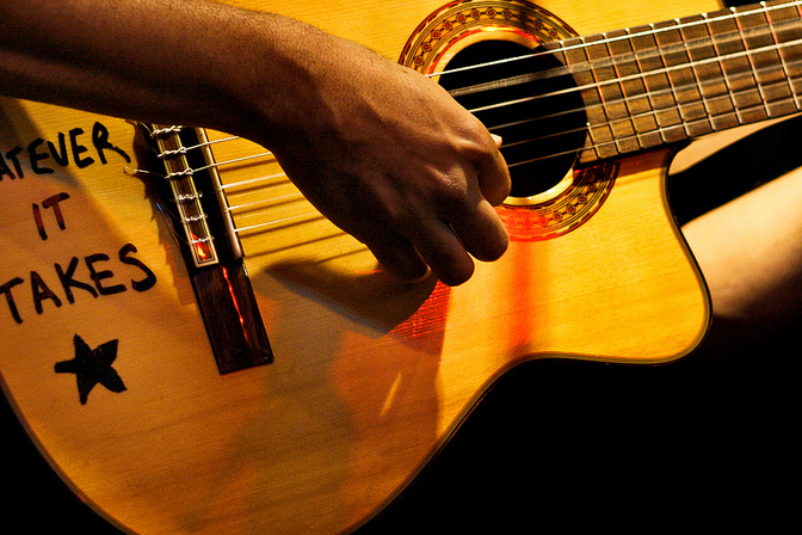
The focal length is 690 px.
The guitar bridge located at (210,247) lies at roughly 34 centimeters from the camera.
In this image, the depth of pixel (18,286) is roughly 32 centimeters.
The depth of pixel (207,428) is 33 centimeters.
